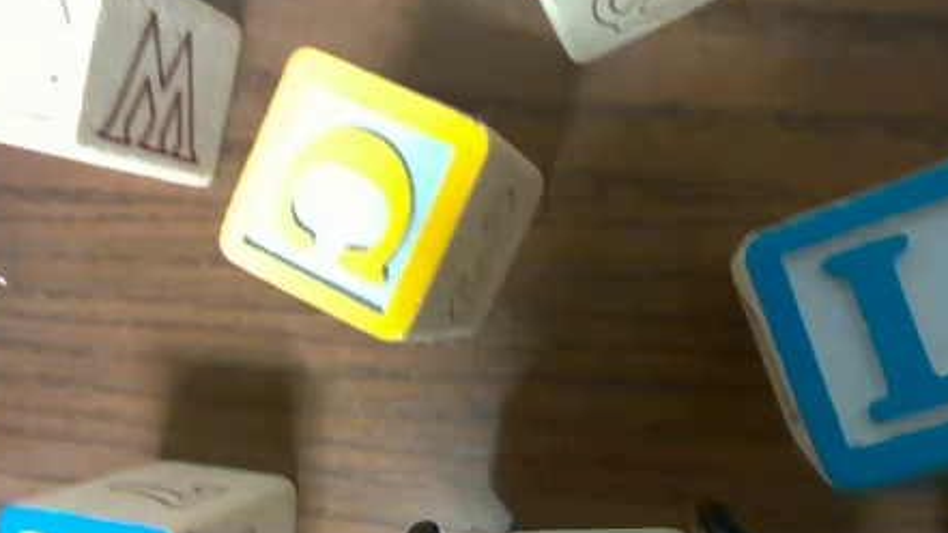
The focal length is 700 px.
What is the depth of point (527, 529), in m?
0.115
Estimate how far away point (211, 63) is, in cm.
11.9
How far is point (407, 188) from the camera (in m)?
0.086
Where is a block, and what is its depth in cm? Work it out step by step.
Pixel: (388, 196)
Edges: (333, 315), (428, 99)
Size in pixels = √((428 − 333)² + (315 − 99)²) = 236 px
Actual size ≈ 3.0 cm
Depth = focal length × actual size ÷ size in pixels = 700 × 3.0 ÷ 236 = 8.9 cm
